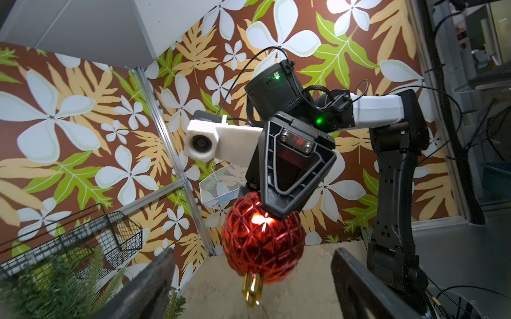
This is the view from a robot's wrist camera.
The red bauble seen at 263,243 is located 9 mm from the end effector's fingertips.
